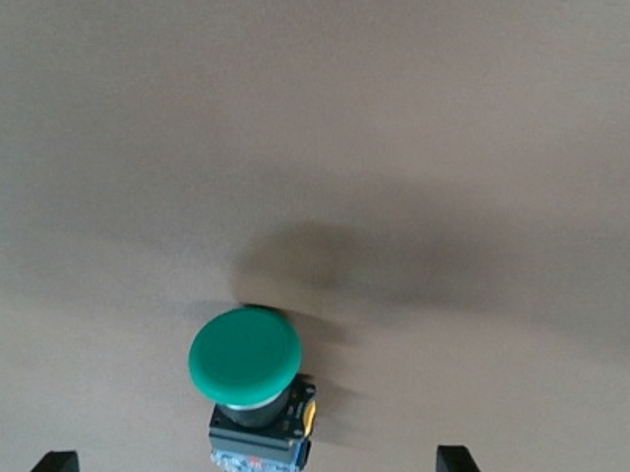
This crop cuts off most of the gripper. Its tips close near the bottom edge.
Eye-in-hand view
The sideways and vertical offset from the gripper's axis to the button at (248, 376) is 0.3 inches left and 0.5 inches up.
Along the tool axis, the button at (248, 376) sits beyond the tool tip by 1.4 inches.
